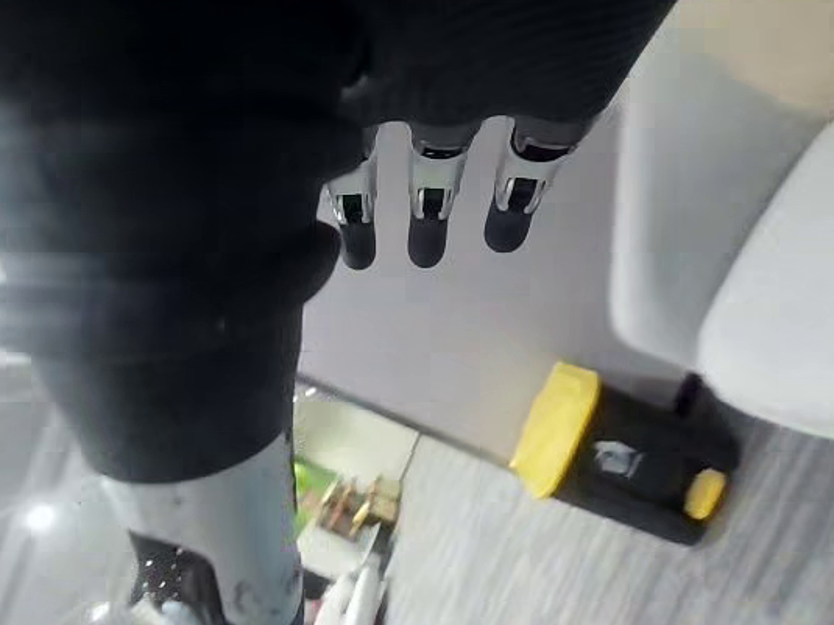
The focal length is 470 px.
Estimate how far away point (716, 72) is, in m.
0.726
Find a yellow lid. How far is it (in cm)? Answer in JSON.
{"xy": [561, 409], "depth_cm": 124.4}
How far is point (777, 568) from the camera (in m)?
0.900
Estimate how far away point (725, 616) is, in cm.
97.4
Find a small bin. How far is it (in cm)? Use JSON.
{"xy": [600, 451], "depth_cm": 111.4}
